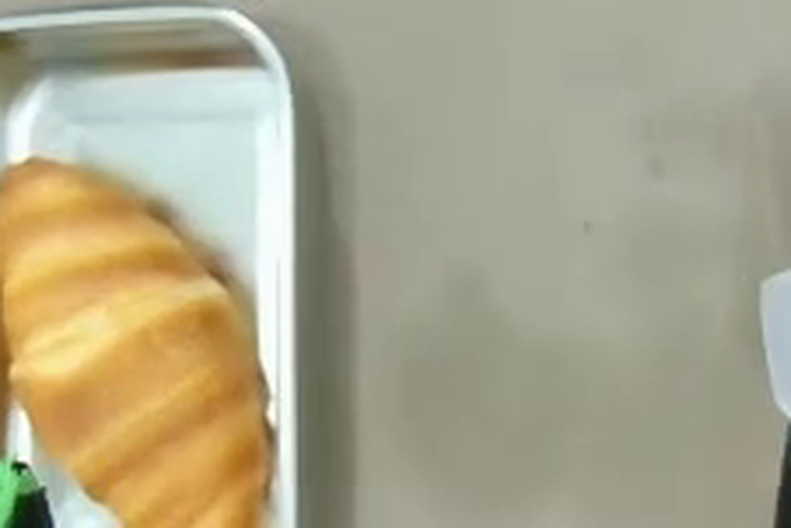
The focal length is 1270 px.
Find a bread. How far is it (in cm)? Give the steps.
Location: (134, 379)
Edges: (14, 394), (257, 365)
Apparent size = sqrt((257 - 14)^2 + (394 - 365)^2) = 245 px
Real size: about 7.3 cm
Distance = focal length * real size / apparent size = 1270 * 7.3 / 245 = 37.8 cm
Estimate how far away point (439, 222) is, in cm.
38.0
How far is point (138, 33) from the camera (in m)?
0.366
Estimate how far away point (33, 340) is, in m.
0.359
